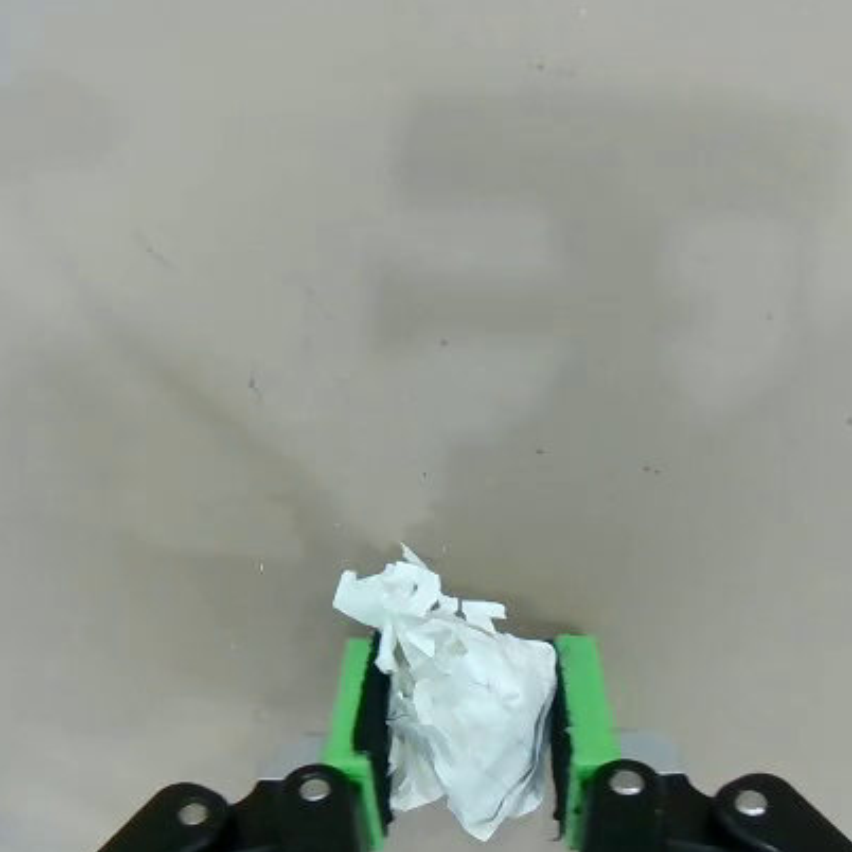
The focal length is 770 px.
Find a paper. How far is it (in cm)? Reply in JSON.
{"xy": [473, 687], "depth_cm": 12.6}
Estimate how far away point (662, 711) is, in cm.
15.6
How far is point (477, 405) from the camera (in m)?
0.143
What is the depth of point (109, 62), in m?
0.130
